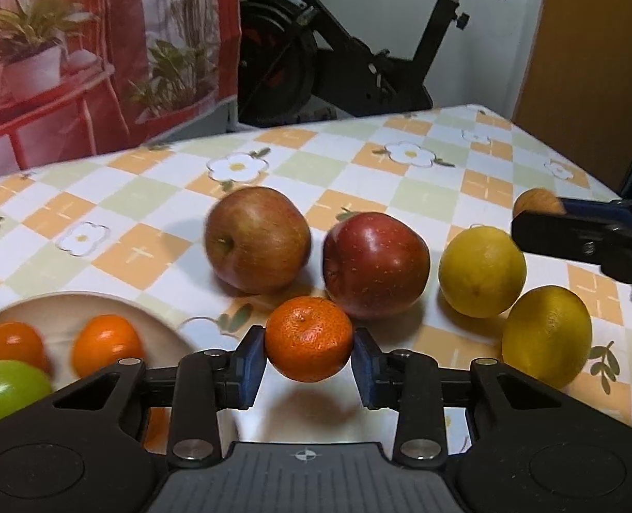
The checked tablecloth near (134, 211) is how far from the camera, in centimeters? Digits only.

29.1

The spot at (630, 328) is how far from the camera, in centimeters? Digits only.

22.6

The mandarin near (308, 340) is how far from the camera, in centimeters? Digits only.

13.5

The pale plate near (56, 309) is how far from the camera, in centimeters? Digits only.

18.5

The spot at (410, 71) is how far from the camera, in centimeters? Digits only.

104.0

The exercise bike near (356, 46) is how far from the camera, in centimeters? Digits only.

90.7

